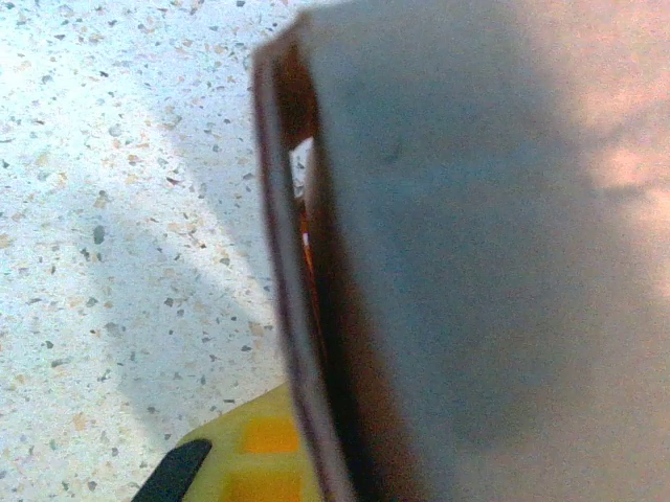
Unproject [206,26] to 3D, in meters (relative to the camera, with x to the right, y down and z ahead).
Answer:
(-0.044, -0.076, 0.138)

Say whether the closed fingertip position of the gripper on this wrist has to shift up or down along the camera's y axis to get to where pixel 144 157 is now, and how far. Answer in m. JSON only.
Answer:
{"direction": "up", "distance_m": 0.063}

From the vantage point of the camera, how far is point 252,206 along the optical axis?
127mm

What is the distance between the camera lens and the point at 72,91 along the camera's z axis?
0.129 meters

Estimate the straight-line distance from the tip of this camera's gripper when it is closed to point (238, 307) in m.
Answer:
0.044

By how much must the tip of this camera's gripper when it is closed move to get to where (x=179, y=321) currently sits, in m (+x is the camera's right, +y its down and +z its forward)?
(-0.046, -0.014, 0.025)

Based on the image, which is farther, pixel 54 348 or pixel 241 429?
pixel 54 348

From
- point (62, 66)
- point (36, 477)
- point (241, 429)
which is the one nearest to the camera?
point (241, 429)

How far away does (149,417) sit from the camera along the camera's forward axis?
11.2 centimetres

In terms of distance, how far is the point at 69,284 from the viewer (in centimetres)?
11.7

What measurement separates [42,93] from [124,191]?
43mm

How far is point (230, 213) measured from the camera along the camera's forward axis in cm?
12.6

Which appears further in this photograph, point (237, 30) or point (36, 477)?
point (237, 30)

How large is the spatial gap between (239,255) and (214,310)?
0.70 inches

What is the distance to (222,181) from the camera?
5.03 inches

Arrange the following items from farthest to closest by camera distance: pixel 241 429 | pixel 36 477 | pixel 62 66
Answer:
1. pixel 62 66
2. pixel 36 477
3. pixel 241 429

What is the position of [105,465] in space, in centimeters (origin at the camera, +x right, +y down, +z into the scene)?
(-6.2, 5.8, 10.9)

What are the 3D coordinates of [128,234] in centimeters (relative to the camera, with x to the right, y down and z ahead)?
(-6.2, -0.5, 12.2)

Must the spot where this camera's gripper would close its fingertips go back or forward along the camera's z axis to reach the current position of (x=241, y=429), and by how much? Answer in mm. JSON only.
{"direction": "back", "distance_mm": 25}

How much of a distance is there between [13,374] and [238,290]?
65 mm

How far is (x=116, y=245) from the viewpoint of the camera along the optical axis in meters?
0.121

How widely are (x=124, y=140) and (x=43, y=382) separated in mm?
74

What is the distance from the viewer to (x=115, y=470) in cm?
10.9

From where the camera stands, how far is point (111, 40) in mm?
134

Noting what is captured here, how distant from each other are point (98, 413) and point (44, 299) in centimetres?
3.6

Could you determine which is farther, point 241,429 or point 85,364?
point 85,364

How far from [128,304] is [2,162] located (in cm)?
5.9
